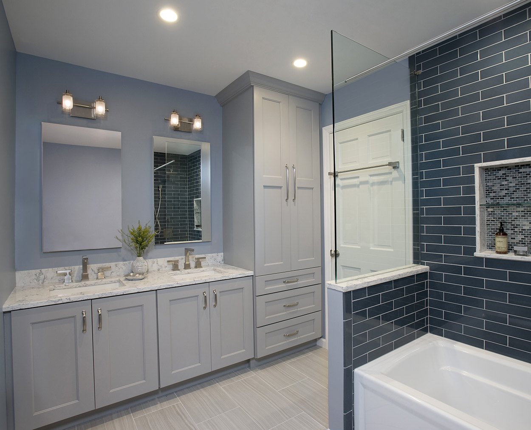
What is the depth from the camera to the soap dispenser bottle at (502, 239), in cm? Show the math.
Opposite edges: (500, 221), (501, 254)
Physical size across the line of sight ≈ 21.1 cm
Size in pixels = √((501 - 500)² + (254 - 221)²) = 33 px
Focal length ≈ 310 px
Distance = focal length · physical size / size in pixels = 310 · 21.1 / 33 = 198.2 cm
